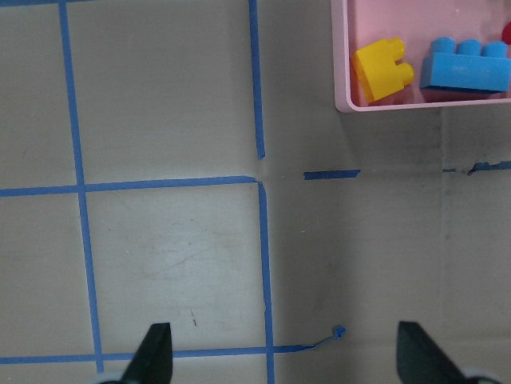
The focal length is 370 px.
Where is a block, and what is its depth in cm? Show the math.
Pixel: (473, 68)
Edges: (464, 91), (468, 40)
Apparent size = √((468 - 464)² + (91 - 40)²) = 51 px
True size ≈ 6.1 cm
Distance from the camera = focal length · true size / apparent size = 370 · 6.1 / 51 = 44.3 cm
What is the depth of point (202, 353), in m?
0.517
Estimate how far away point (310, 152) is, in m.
0.484
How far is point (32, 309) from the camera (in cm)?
51.2
